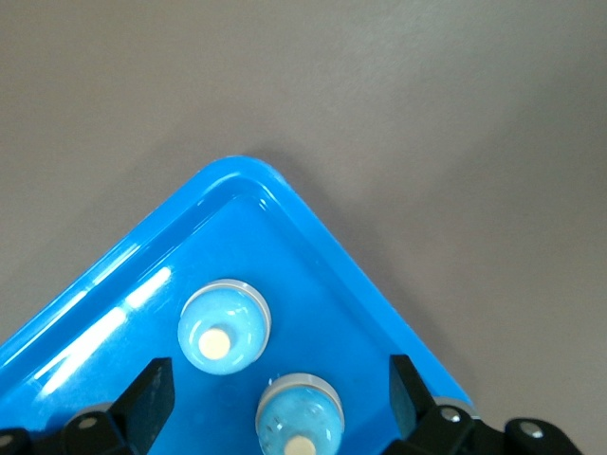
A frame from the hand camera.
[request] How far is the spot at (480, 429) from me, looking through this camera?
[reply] 10.2 cm from the camera.
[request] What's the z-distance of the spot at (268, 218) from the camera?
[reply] That's 26.4 cm.
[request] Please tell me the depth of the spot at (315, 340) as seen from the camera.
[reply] It's roughly 27.2 cm from the lens.
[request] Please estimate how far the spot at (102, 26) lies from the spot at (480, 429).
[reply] roughly 31.5 cm
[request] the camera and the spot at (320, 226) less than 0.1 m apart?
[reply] no
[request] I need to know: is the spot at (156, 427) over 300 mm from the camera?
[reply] no
